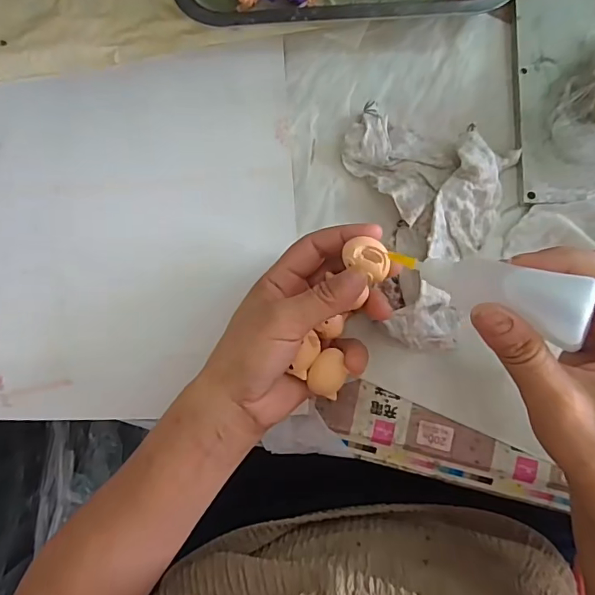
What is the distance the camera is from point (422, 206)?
1.074 feet

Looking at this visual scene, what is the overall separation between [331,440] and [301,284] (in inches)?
4.58

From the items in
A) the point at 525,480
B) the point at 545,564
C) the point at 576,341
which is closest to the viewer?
the point at 576,341

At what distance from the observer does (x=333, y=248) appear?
11.63 inches

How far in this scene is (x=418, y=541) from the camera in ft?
1.200

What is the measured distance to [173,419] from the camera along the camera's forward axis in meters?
0.285

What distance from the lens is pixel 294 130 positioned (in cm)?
34.7

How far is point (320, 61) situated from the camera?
0.353 metres

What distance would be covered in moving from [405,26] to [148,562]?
1.415 ft

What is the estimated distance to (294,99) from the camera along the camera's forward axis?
34.8 centimetres

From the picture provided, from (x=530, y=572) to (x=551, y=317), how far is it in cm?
28.0

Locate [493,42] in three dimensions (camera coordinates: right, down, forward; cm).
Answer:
(15.2, -20.0, 34.9)

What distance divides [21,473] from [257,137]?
1.863 feet

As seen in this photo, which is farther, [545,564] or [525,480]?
[545,564]

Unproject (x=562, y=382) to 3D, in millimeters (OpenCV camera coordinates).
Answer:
(120, 37, 217)

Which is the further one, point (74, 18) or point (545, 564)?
point (545, 564)

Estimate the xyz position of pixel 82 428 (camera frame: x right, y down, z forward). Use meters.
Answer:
(-0.328, 0.197, 0.701)

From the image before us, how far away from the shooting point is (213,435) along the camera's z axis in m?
0.280

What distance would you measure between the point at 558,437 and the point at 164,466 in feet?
0.707

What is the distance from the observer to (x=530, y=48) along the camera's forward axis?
13.43 inches

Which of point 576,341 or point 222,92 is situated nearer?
point 576,341

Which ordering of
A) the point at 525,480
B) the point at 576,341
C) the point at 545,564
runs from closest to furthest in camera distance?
the point at 576,341 < the point at 525,480 < the point at 545,564

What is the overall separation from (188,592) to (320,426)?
15.0 centimetres
